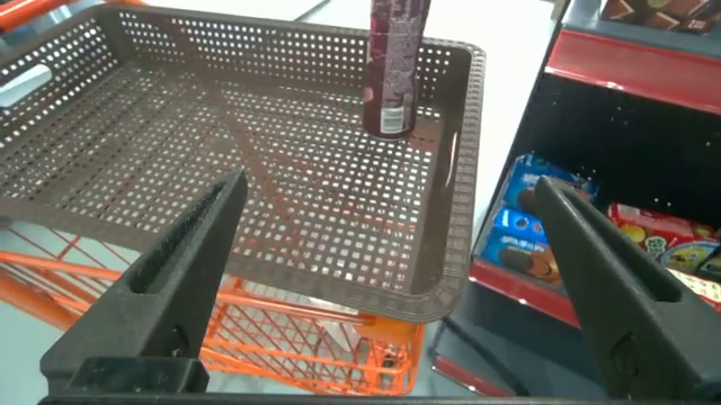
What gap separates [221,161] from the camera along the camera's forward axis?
0.426 metres

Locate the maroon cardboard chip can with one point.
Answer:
(399, 62)

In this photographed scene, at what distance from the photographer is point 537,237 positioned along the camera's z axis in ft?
1.915
